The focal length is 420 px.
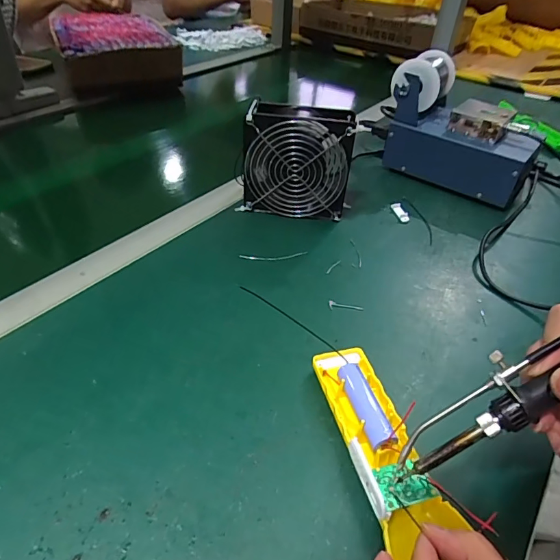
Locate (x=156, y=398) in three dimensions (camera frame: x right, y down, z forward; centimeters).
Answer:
(-9.5, 9.0, 31.9)

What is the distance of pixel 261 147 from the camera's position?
45.4 centimetres

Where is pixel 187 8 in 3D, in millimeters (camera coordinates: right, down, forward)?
(-353, -1040, 1599)

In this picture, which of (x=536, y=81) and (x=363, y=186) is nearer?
(x=363, y=186)

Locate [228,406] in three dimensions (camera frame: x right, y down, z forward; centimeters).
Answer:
(-4.0, 9.7, 31.9)

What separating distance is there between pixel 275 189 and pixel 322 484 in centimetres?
32.0

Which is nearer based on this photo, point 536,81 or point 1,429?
point 1,429

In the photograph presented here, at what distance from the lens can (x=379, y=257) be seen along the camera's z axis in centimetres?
45.9

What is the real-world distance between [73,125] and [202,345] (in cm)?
65.5

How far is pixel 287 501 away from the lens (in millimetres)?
269

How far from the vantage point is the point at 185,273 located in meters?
0.423

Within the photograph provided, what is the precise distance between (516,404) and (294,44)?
1.159m

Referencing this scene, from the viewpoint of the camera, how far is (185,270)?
0.426 meters

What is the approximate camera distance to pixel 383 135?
1.944 feet

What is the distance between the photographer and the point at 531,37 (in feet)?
3.457

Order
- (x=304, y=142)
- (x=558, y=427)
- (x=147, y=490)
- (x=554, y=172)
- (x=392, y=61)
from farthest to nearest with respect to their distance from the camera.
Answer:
1. (x=392, y=61)
2. (x=554, y=172)
3. (x=304, y=142)
4. (x=147, y=490)
5. (x=558, y=427)

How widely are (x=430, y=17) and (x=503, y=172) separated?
0.758m

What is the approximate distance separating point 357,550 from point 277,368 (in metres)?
0.140

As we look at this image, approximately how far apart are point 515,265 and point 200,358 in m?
0.351

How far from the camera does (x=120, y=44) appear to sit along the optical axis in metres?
0.774

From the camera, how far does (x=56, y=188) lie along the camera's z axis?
0.839m

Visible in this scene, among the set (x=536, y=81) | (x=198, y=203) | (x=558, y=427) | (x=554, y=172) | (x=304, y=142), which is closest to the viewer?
(x=558, y=427)

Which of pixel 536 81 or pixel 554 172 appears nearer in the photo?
pixel 554 172
